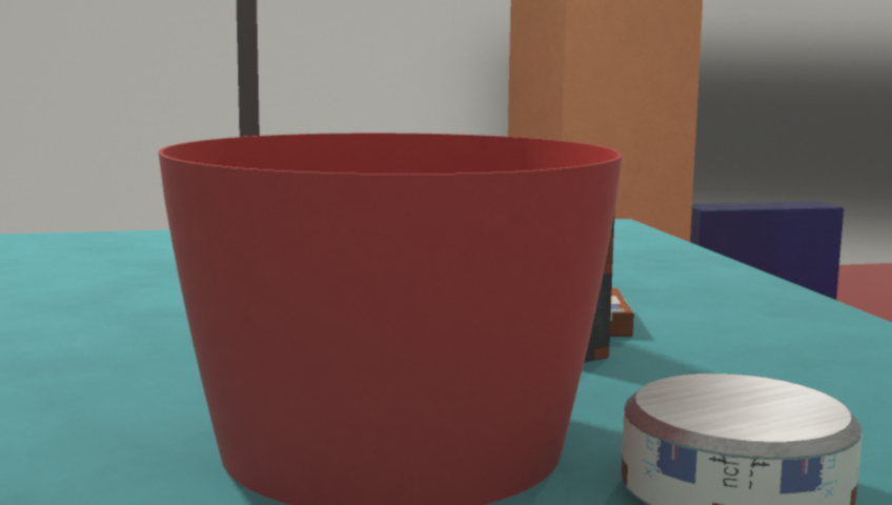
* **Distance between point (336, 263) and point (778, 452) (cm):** 16.0
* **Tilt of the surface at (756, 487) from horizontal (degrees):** 90
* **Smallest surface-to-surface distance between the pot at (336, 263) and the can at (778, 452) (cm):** 2.0
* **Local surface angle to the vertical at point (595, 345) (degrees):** 0
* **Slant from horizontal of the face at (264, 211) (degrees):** 85
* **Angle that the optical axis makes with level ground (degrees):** 11
